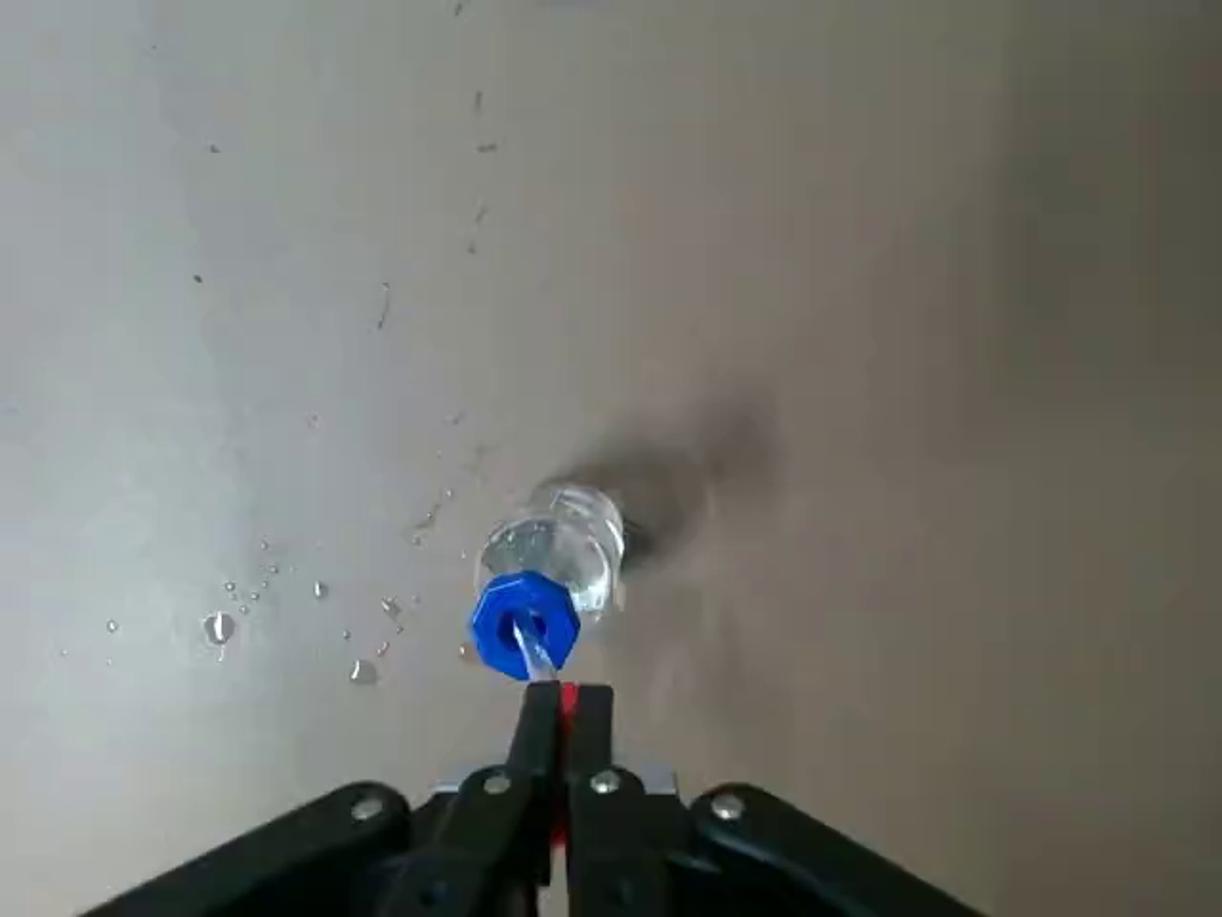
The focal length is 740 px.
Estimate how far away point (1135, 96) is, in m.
0.299
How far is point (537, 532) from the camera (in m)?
0.282
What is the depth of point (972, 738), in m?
0.359
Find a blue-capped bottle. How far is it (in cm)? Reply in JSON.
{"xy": [548, 562], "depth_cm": 26.1}
